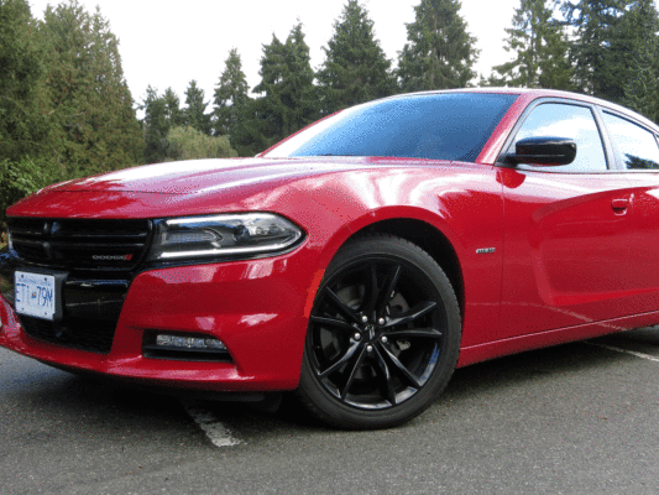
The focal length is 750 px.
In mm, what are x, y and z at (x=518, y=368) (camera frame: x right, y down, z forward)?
(1087, 693, 4289)

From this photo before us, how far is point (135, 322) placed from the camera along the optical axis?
104 inches

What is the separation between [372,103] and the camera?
4.47 metres

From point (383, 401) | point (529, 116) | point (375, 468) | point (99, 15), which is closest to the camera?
point (375, 468)

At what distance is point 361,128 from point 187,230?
1695mm

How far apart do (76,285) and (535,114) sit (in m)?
2.44

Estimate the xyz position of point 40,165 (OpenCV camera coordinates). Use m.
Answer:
(-9.20, -2.62, 24.42)

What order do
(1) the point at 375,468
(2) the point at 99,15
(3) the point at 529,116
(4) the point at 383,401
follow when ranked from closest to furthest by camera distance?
(1) the point at 375,468, (4) the point at 383,401, (3) the point at 529,116, (2) the point at 99,15

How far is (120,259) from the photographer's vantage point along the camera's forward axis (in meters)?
2.68

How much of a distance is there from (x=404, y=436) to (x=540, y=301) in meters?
1.10

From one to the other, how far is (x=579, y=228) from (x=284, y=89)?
61.7 metres

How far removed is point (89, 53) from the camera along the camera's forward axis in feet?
186

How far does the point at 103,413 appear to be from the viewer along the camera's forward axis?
315cm

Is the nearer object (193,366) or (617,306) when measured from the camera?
(193,366)

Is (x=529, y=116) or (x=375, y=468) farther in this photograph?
(x=529, y=116)

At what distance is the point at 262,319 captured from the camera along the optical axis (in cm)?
265

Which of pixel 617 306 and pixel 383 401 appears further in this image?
pixel 617 306

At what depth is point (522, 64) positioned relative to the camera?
5237 cm

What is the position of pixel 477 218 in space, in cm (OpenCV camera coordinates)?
(65, -13, 328)

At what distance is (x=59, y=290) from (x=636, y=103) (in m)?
50.4

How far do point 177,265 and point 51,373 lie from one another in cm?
174

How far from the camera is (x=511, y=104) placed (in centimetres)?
383

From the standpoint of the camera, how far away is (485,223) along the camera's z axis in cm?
330
